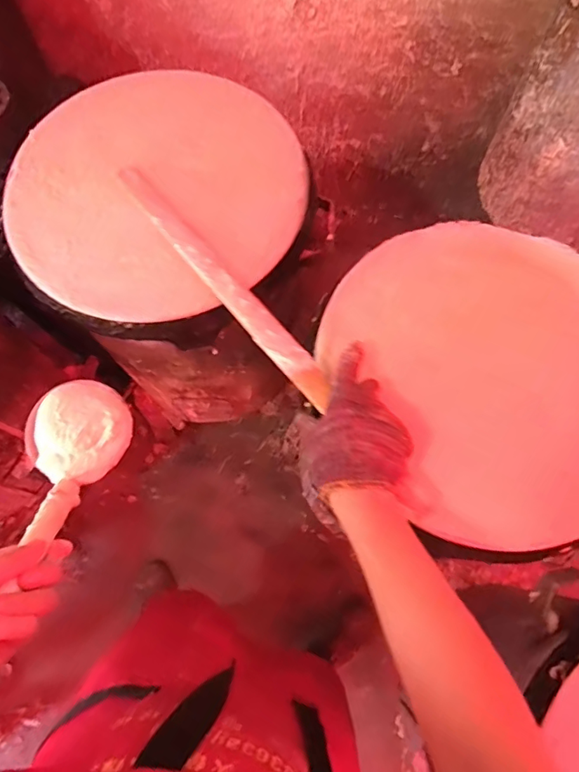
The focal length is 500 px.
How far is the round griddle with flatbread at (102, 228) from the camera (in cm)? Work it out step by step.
Edges: (3, 195), (310, 195)
Real span ≈ 38.2 cm
Apparent span = 310 - 3 = 307 px
Depth = focal length * real span / apparent span = 500 * 38.2 / 307 = 62.2 cm
